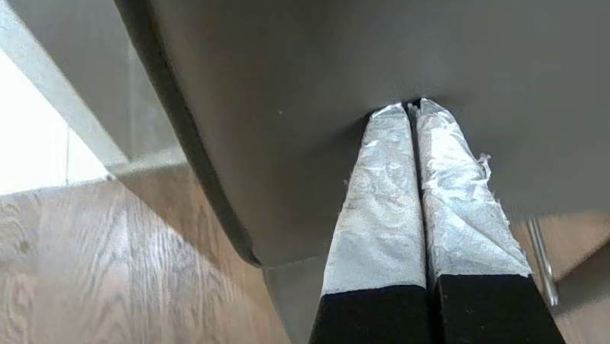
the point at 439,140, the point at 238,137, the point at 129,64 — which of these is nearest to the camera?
the point at 439,140

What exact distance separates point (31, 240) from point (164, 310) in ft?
0.790

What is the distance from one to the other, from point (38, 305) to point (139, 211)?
18.7 centimetres

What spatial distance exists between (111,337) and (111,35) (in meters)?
0.455

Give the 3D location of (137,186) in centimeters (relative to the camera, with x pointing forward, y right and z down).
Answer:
(85.7, -27.3, 2.1)

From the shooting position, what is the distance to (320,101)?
138 mm

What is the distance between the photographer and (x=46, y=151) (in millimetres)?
885

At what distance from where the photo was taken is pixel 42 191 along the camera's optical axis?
855mm

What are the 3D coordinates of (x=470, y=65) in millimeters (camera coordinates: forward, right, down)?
(135, 47, -30)

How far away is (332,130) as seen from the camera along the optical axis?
150mm

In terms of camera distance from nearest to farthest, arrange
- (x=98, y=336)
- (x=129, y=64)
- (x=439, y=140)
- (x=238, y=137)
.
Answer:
(x=439, y=140) → (x=238, y=137) → (x=98, y=336) → (x=129, y=64)

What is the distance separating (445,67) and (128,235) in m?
0.764

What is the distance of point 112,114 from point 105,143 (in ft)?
0.156

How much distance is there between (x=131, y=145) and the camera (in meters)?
0.866

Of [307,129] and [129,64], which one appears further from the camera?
[129,64]

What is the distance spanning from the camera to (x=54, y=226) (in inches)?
32.60

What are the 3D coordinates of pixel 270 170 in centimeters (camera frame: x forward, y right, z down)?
(16.5, -1.1, -0.1)

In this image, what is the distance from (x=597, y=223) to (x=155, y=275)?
72.7 cm

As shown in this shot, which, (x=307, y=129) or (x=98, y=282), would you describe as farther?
(x=98, y=282)

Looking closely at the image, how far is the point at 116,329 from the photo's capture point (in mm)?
760

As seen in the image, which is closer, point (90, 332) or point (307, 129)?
point (307, 129)

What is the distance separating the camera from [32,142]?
89.4 cm

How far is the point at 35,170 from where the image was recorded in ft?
2.854
